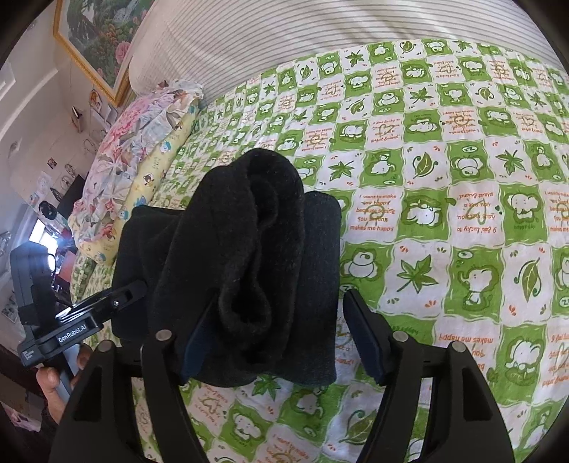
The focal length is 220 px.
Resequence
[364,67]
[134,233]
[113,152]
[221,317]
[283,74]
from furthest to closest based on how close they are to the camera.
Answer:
[113,152], [283,74], [364,67], [134,233], [221,317]

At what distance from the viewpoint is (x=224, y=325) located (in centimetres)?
9.0

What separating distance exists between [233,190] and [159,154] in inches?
18.24

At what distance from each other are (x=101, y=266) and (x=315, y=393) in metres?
0.624

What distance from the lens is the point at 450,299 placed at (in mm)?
92

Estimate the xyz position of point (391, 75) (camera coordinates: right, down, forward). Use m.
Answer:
(0.131, -0.194, 0.189)

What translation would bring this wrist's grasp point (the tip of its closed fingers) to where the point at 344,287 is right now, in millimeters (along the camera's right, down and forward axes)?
(39, -2, 9)

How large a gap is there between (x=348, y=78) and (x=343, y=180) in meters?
0.170

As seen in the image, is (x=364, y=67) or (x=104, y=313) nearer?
(x=104, y=313)

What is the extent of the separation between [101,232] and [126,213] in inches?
2.91

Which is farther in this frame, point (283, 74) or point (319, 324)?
point (283, 74)

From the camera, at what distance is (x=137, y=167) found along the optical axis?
15.33 inches

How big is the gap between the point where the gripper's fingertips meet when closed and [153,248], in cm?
11.0

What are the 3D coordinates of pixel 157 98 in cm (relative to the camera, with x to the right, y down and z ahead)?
(-29.6, -32.1, 37.8)

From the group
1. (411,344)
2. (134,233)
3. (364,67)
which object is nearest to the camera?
(411,344)

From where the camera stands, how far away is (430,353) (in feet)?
0.209

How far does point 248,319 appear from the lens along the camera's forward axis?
93 millimetres

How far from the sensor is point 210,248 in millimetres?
104

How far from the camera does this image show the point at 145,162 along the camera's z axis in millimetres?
414

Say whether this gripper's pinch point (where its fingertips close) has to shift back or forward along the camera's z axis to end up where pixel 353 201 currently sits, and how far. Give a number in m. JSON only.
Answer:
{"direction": "forward", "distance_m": 0.038}

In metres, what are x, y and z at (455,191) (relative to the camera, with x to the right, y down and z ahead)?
(0.122, -0.031, 0.117)

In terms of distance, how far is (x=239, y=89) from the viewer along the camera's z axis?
366 mm

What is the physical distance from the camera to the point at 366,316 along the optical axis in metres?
0.086

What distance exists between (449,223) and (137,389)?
1.144 feet

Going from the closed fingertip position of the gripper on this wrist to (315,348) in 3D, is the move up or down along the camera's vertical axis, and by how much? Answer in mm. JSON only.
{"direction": "down", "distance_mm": 20}

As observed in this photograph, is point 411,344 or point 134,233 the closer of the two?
point 411,344

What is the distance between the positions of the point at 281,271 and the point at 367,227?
0.266ft
